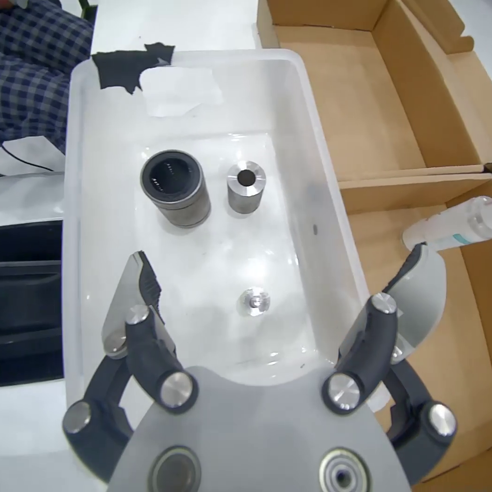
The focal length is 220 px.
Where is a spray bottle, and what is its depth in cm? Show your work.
Location: (474, 222)
Edge pixels: (471, 198), (483, 241)
Span in pixels = sqrt((483 - 471)^2 + (241 - 198)^2) = 45 px
Actual span: about 4.0 cm
Depth = focal length * actual span / span in pixels = 220 * 4.0 / 45 = 19.6 cm
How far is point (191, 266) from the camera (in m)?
0.240
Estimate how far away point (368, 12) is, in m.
0.333
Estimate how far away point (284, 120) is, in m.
0.247
